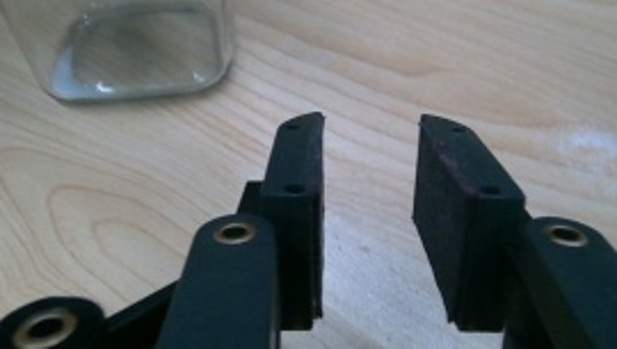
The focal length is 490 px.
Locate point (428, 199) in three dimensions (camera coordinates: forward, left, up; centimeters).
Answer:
(9.4, -2.3, -0.5)

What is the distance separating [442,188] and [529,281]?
2.2 cm

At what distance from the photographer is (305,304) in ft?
0.262

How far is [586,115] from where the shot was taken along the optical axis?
181 mm

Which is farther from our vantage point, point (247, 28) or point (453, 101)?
point (247, 28)

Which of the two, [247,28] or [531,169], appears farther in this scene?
[247,28]

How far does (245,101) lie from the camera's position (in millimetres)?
186

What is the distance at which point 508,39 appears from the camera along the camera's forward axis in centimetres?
21.1

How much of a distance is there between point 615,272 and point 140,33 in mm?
151

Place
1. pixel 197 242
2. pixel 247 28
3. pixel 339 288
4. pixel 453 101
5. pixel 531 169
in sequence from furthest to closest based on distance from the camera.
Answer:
1. pixel 247 28
2. pixel 453 101
3. pixel 531 169
4. pixel 339 288
5. pixel 197 242

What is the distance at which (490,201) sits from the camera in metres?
0.072

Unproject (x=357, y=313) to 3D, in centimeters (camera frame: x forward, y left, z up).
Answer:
(13.4, -1.3, -3.7)

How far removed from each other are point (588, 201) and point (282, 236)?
124mm

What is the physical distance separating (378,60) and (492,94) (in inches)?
1.88

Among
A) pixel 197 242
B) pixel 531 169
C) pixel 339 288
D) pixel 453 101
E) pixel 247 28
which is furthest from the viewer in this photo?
pixel 247 28

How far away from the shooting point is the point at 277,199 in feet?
0.243

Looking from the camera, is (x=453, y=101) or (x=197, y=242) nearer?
(x=197, y=242)

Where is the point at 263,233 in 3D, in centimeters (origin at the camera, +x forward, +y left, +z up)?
(7.1, 0.6, -0.8)

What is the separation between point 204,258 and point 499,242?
4.3 cm

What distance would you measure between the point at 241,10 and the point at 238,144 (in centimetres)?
8.4

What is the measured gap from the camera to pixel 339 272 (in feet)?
0.466

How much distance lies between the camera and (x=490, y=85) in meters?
0.191

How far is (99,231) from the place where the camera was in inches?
5.95
